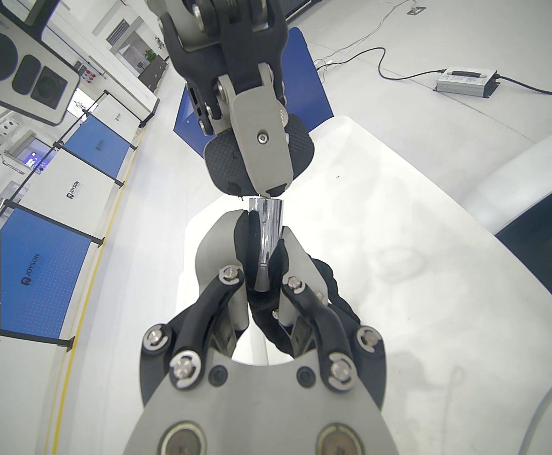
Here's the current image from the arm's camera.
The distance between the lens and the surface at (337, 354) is 6.1 cm.
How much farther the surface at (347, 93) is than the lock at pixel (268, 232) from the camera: 145.3 cm.
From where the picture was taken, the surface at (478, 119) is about 91.3 cm away.
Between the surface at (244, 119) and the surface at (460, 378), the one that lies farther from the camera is the surface at (460, 378).
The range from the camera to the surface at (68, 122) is 447.2 cm.
